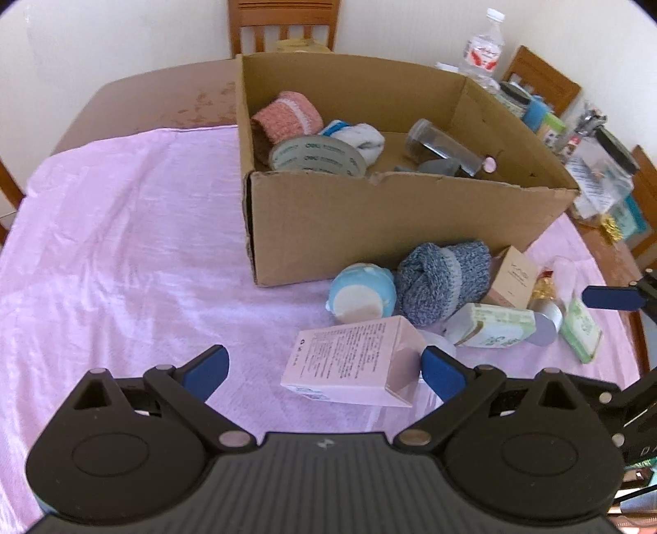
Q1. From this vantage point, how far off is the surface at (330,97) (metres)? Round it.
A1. 0.31 metres

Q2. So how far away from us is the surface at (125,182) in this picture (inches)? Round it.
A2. 10 inches

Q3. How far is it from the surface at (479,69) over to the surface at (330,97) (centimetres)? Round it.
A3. 32 centimetres

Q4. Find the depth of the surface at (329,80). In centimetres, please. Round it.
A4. 29 centimetres

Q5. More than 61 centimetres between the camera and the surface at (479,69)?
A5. nope

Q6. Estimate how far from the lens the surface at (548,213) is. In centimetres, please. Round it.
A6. 22 centimetres

